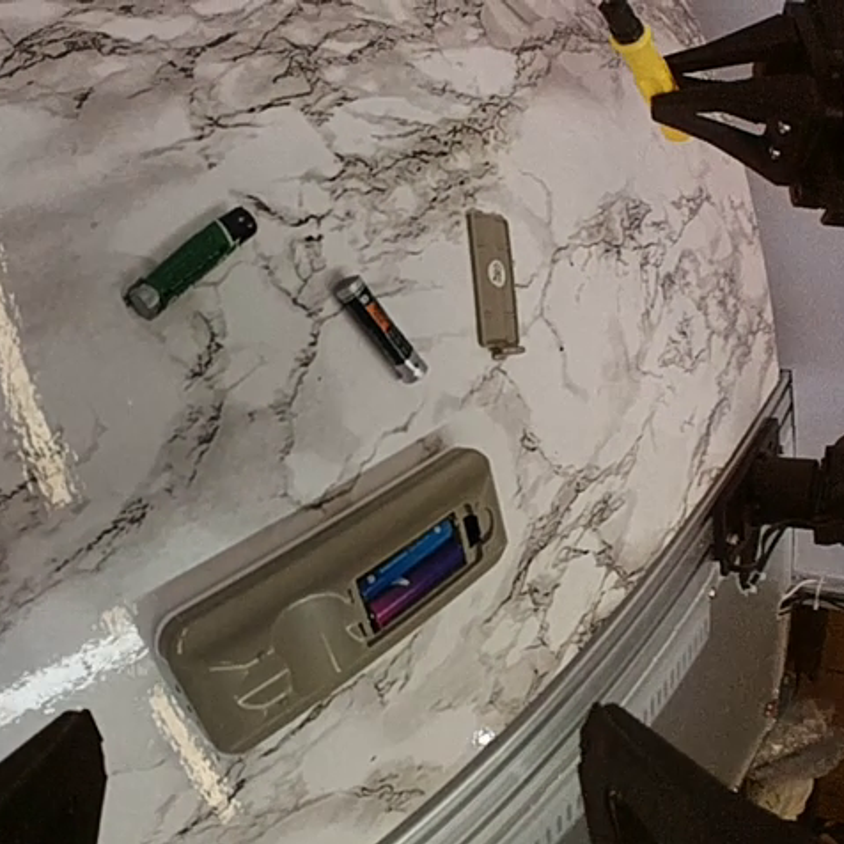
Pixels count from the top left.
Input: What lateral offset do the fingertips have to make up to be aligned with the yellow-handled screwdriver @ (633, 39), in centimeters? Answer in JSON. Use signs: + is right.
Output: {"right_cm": 11.9}
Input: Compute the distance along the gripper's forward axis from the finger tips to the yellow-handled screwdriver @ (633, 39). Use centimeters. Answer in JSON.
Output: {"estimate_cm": 17.2}
